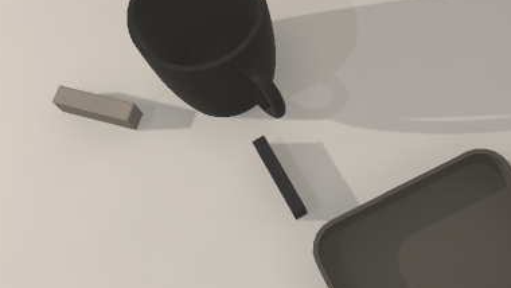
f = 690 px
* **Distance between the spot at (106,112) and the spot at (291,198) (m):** 0.161 meters
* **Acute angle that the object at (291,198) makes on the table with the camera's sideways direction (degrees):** 62°
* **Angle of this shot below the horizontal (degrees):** 67°
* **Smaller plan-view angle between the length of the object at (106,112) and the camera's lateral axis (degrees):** 18°
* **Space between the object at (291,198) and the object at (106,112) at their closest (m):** 0.099 meters
